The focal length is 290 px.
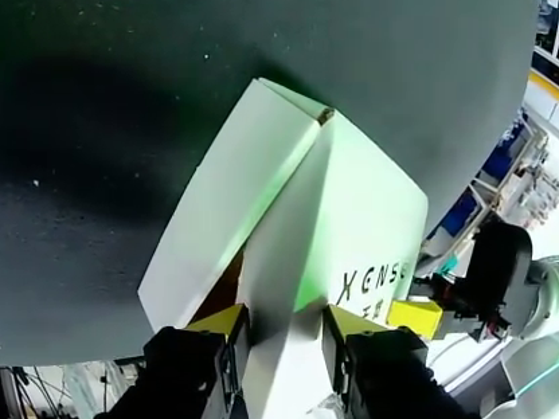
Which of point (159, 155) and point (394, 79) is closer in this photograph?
point (159, 155)

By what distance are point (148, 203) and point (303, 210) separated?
0.072 m

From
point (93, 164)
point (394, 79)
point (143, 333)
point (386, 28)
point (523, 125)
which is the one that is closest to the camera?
point (93, 164)

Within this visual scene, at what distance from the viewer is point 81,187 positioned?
9.3 centimetres

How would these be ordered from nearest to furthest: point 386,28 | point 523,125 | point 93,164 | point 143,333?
point 93,164 < point 386,28 < point 143,333 < point 523,125

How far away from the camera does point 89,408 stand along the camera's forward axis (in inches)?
23.29

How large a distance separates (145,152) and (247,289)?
6.8cm

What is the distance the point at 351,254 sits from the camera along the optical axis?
0.396 ft

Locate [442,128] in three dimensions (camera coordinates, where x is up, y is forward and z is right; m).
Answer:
(0.087, 0.259, 0.174)

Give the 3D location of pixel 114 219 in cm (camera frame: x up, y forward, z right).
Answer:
(-0.5, 11.4, -7.5)

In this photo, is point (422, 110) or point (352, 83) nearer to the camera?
point (352, 83)

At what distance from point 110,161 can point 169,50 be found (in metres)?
0.048

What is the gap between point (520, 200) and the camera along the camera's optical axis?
3.367 m

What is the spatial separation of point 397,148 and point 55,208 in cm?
24.0

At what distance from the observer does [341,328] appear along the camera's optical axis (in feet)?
0.279

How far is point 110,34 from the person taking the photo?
0.065 meters

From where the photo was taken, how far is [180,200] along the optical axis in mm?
123

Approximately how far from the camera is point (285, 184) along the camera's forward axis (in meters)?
0.099

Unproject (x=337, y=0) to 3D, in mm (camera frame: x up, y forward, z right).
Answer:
(93, 100, 25)

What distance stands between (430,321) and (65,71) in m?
0.253

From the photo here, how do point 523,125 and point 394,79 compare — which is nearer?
point 394,79

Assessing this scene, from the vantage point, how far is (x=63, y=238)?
0.101 meters

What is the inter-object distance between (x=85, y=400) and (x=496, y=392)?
5217 mm
